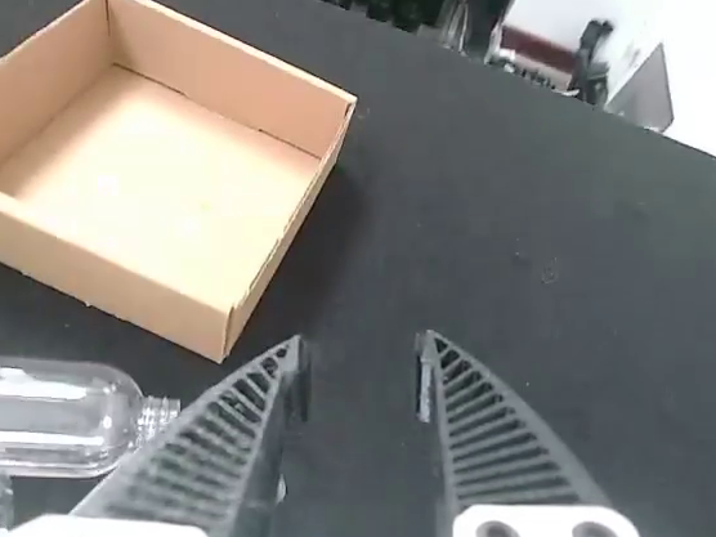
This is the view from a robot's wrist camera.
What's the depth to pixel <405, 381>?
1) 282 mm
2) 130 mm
1

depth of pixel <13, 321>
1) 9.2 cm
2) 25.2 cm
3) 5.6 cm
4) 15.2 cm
2

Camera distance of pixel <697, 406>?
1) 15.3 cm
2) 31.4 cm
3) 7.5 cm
2

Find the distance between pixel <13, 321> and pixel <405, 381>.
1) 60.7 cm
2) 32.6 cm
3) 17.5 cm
3

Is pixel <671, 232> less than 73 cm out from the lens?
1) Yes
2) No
1

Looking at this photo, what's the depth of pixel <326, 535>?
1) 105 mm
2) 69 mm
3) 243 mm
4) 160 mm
3

